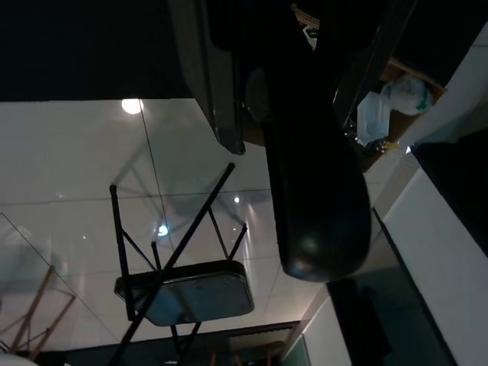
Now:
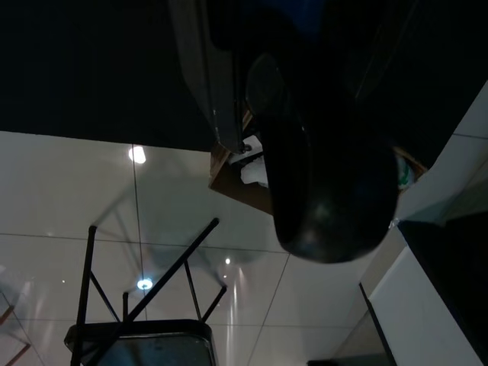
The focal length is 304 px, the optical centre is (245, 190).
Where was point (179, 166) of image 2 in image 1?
[190, 116]
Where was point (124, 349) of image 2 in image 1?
[169, 292]
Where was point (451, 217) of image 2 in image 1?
[463, 134]
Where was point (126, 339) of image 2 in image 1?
[169, 284]
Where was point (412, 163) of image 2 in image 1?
[432, 86]
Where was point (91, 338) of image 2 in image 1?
[137, 286]
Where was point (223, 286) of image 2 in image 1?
[244, 225]
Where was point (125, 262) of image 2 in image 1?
[149, 215]
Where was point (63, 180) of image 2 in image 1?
[76, 145]
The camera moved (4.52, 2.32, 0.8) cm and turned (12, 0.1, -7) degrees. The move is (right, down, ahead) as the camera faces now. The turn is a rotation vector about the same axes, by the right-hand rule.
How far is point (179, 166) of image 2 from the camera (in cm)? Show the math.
Same point in image 1: (190, 116)
Lens distortion: small
Without the rotation = (190, 116) rotated by (-12, -0.1, 7) degrees = (196, 175)
Parallax in x = 196 - 179 = 17 px
Pixels from centre = 196 - 245 = -49 px
Depth = (focal length · move right - pixels from centre · move ahead) / parallax = (304 · 4.52 - (-49) · 0.8) / 17 = (1374.08 - (-39.2)) / 17 = 1413.28 / 17 = 83.1 cm
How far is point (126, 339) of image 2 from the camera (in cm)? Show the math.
Same point in image 1: (169, 284)
Lens distortion: small
Without the rotation = (169, 284) rotated by (-12, -0.1, 7) degrees = (146, 348)
Parallax in x = 146 - 126 = 20 px
Pixels from centre = 146 - 245 = -99 px
Depth = (focal length · move right - pixels from centre · move ahead) / parallax = (304 · 4.52 - (-99) · 0.8) / 20 = (1374.08 - (-79.2)) / 20 = 1453.28 / 20 = 72.7 cm
